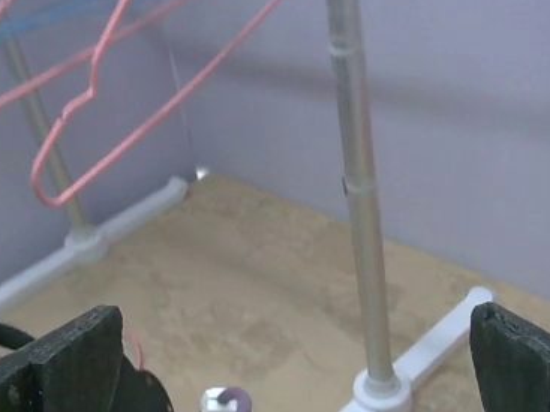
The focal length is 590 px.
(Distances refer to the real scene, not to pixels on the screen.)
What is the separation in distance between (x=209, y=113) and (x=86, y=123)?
0.192 m

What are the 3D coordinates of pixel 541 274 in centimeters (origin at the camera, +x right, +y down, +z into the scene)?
(30.6, 7.9, 65.8)

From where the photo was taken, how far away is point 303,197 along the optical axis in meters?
0.892

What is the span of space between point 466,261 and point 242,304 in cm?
28.6

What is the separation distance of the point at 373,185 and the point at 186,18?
0.568 meters

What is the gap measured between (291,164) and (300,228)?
0.100m

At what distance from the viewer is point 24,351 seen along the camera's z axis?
0.367 feet

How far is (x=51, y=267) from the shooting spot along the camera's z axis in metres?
0.812

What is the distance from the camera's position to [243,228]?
866mm

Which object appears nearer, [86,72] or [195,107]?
[86,72]

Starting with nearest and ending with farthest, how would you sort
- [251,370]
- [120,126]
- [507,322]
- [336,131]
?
[507,322] → [251,370] → [336,131] → [120,126]

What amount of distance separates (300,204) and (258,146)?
0.110 m

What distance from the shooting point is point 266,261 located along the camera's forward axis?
0.791 metres

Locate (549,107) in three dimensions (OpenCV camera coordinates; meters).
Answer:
(0.271, -0.097, 0.576)

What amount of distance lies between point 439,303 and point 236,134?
42.8cm

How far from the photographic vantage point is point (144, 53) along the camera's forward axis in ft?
3.012

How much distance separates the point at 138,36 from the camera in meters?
0.900

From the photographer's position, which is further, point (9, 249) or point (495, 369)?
point (9, 249)

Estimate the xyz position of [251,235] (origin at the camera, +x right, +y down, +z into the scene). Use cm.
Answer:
(-3.4, 4.4, 84.5)

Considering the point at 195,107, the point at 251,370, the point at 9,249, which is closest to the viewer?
the point at 251,370

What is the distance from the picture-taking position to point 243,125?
3.013 feet

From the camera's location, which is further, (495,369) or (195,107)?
(195,107)

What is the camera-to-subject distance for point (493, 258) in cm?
69.4
